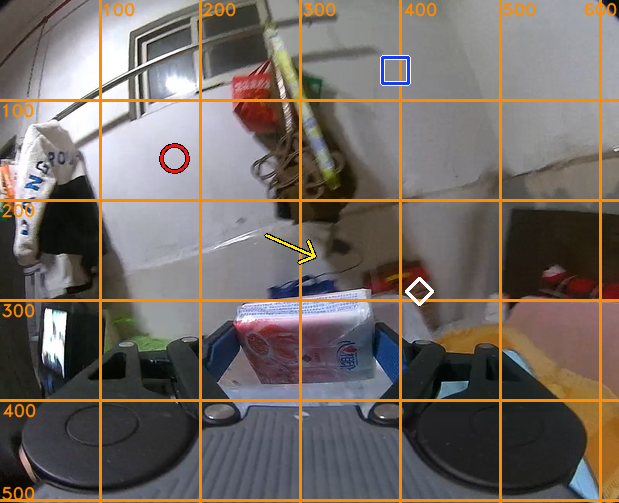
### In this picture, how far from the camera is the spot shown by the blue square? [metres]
1.018 m

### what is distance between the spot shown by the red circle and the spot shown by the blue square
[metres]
1.038 m

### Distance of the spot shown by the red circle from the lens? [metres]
1.091 m

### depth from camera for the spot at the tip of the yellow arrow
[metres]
1.143 m

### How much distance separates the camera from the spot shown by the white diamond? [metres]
1.110 m

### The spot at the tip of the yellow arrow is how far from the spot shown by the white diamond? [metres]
0.454 m

